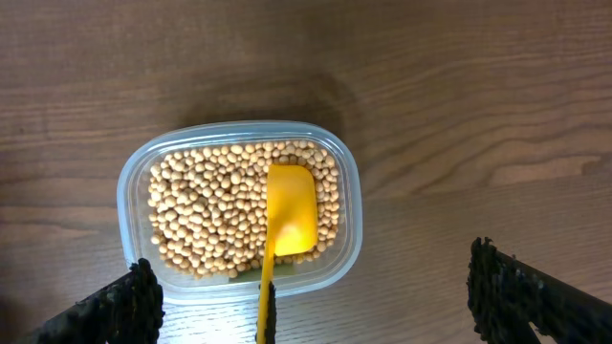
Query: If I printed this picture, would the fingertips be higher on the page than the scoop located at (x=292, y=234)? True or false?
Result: false
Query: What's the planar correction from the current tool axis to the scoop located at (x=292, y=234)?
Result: left 8 mm, down 54 mm
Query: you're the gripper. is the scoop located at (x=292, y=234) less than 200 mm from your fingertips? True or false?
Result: true
